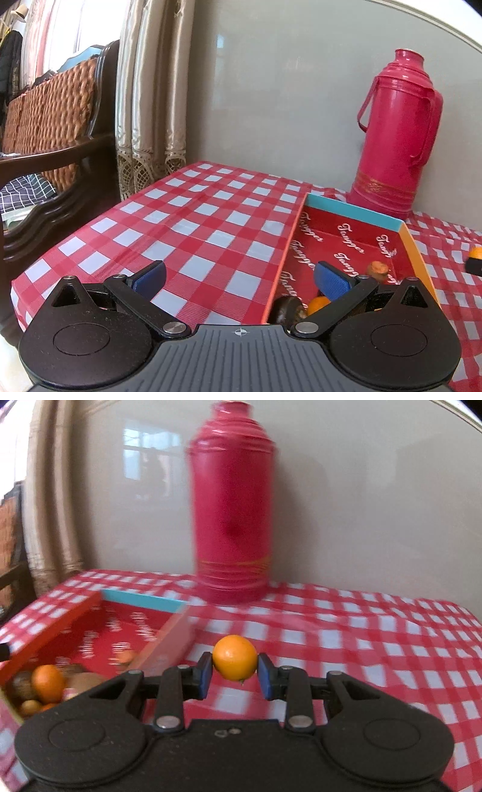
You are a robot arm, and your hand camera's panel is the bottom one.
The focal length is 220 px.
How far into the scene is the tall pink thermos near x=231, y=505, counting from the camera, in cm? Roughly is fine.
About 30 cm.
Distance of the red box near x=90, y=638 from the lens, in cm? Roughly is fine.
The depth is 29 cm.
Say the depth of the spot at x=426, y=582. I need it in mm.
Looks like 396 mm.
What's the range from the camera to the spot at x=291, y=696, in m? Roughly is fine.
The spot at x=291, y=696 sits about 0.07 m away.
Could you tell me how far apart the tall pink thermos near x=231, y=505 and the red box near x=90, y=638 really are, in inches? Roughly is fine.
Around 11 in.
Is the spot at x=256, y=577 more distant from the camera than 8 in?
yes
